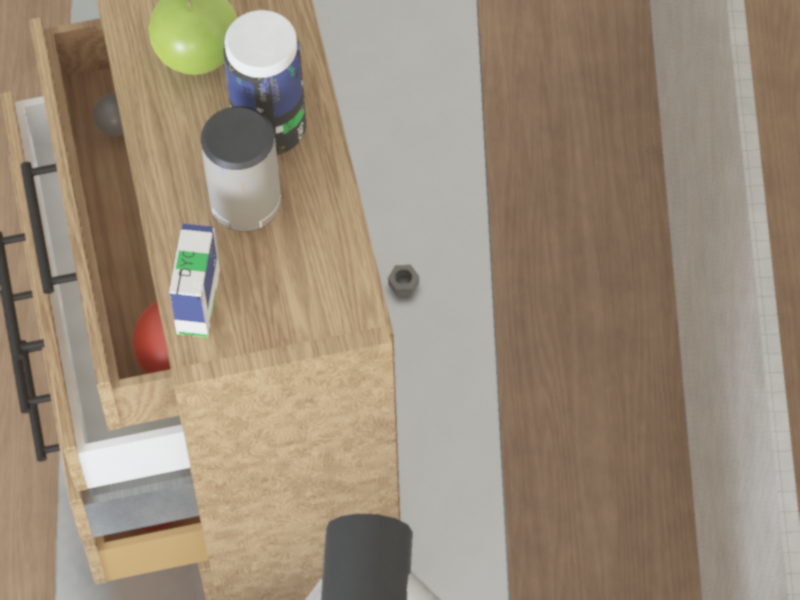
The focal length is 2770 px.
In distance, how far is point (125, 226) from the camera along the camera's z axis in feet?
8.885

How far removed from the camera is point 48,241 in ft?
9.053

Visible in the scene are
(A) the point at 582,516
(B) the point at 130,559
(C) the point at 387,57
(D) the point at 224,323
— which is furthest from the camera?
(A) the point at 582,516

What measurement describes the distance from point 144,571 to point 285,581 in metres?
0.152

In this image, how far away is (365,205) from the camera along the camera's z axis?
3.291 meters

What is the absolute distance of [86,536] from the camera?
110.65 inches

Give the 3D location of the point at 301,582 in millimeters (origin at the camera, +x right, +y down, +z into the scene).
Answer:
(-105, 303, 2972)

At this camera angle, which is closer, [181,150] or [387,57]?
[181,150]

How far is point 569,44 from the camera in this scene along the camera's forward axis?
13.637 ft

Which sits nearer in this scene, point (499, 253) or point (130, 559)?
point (130, 559)

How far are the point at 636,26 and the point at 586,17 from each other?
0.251 feet

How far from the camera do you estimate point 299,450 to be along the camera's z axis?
267.6 cm

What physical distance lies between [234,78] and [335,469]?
44.4 centimetres

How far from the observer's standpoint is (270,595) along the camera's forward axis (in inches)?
117.55

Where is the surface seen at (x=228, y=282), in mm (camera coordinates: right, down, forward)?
(-157, -16, 2545)

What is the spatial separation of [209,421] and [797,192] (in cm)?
166.3

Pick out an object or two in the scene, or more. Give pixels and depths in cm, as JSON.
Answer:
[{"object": "nut", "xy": [400, 287], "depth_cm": 322.0}, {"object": "box", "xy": [194, 280], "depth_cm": 245.3}]

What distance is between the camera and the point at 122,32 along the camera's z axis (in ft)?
8.768
